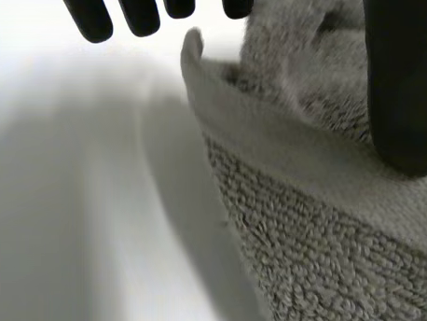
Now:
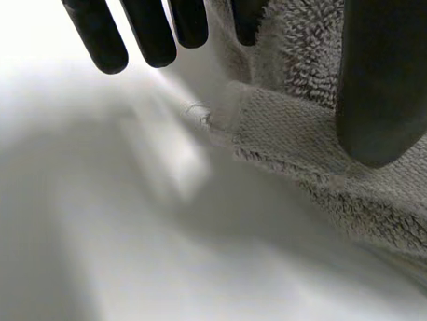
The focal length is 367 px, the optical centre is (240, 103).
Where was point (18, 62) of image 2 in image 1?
[143, 80]
